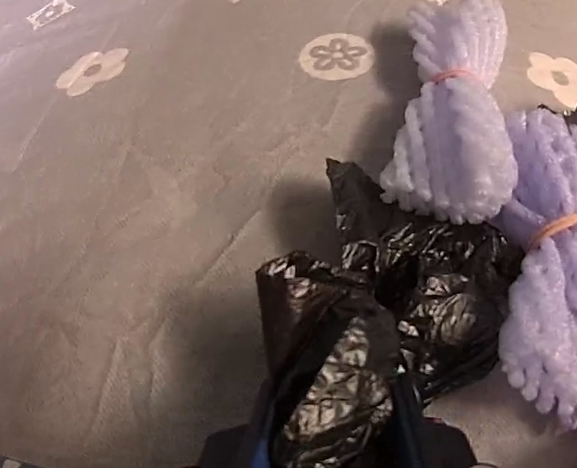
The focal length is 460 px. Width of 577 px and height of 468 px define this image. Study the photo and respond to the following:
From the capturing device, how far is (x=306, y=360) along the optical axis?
0.327 ft

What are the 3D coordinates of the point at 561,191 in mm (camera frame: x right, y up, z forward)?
(99, 18, 147)

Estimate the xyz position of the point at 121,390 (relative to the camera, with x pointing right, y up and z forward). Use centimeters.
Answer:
(-5.9, -5.3, 14.7)

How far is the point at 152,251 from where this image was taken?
0.590 ft

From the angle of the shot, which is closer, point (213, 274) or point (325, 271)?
point (325, 271)

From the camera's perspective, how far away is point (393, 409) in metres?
0.094

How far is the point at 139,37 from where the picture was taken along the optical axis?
26.9cm

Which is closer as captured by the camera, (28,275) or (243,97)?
(28,275)

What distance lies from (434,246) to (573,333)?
0.054m

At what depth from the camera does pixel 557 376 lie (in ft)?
0.333

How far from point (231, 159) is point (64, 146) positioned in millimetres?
94

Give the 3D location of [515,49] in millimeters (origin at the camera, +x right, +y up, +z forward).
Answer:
(137, 118, 245)

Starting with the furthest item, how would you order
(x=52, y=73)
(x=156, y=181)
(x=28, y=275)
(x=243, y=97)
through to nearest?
(x=52, y=73) > (x=243, y=97) > (x=156, y=181) > (x=28, y=275)

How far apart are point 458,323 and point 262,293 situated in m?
0.057

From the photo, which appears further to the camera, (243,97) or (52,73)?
(52,73)

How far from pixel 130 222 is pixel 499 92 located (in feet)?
0.648

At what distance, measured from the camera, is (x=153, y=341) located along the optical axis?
0.157 m

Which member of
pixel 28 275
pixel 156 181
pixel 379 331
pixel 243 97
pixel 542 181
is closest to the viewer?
pixel 379 331

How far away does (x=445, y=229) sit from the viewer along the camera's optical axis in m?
0.154

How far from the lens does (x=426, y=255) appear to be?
0.461ft

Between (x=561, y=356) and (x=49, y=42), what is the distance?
1.139 ft

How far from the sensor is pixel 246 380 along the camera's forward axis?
0.147 m

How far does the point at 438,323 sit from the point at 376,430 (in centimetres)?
4.2
